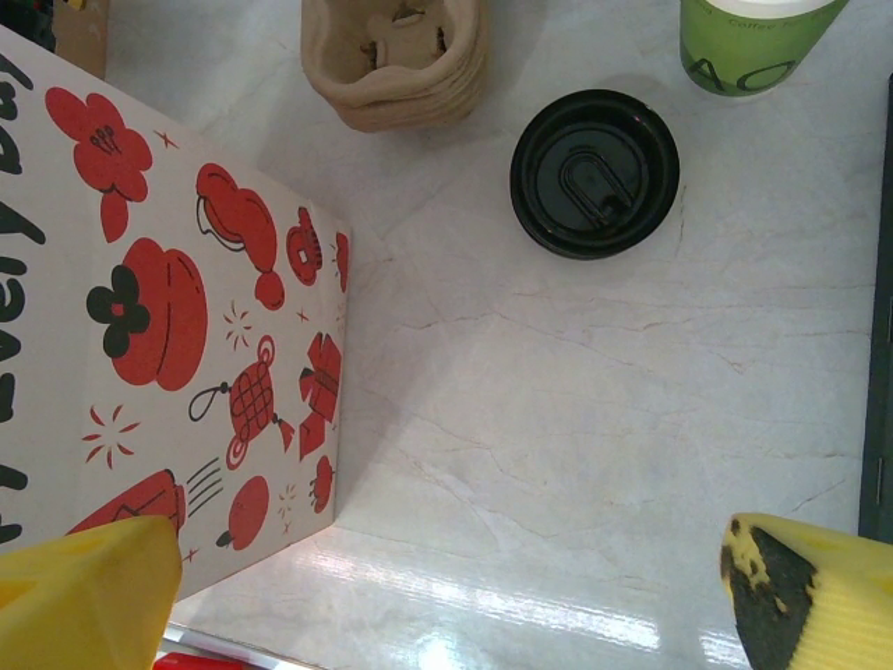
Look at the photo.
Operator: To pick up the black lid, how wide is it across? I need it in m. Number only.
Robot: 0.09
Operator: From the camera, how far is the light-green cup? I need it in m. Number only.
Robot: 0.26
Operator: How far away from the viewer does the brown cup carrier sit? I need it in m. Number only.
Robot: 0.35
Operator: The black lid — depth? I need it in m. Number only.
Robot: 0.32
